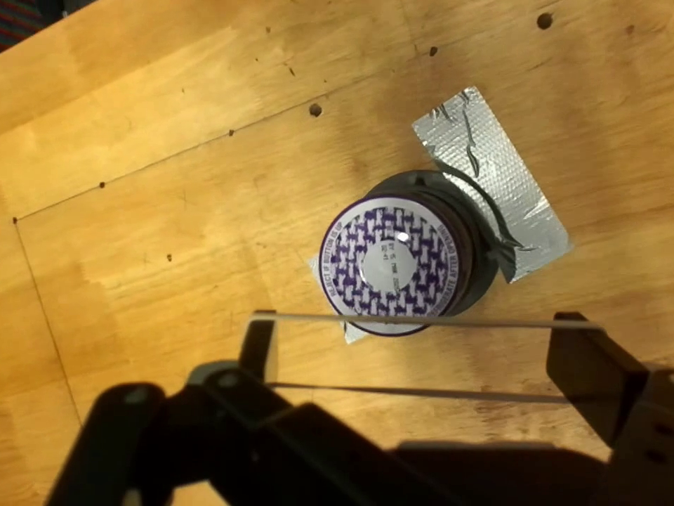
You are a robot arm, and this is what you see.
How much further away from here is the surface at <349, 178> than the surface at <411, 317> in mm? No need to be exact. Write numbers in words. One hundred forty-seven millimetres.
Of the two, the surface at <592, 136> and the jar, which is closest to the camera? The jar.
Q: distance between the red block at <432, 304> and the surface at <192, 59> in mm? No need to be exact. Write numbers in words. Not visible.
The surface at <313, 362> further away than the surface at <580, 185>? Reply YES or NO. YES.
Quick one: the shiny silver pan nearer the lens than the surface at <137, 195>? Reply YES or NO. No shiny silver pan in this image.
